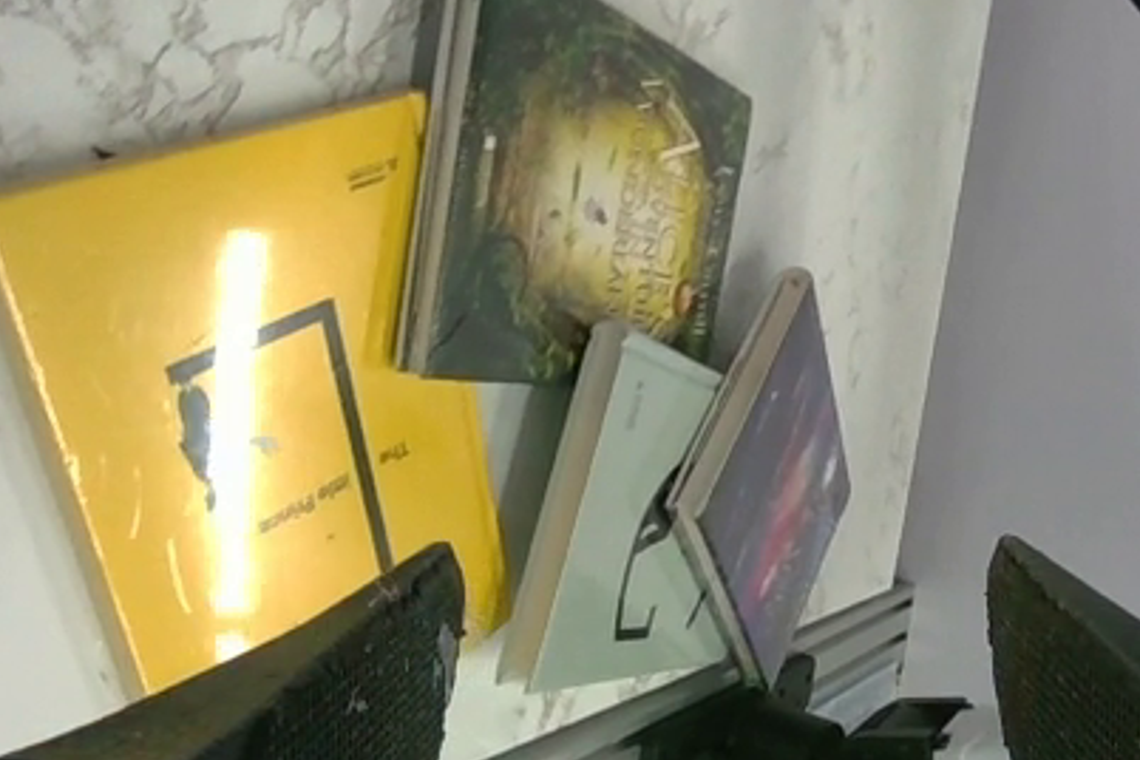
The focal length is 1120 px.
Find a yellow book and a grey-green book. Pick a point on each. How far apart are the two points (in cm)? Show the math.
Yellow book: at (199, 296), depth ≈ 31.5 cm
Grey-green book: at (611, 608), depth ≈ 48.8 cm
Gap across the image ≈ 15.5 cm
Depth gap = 48.8 − 31.5 = 17.3 cm
Straight-line distance = √(gap across the image² + depth gap²) = √(15.5² + 17.3²) = 23.2 cm
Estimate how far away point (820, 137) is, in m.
0.654
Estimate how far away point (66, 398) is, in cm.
28.9
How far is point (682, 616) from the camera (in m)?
0.563
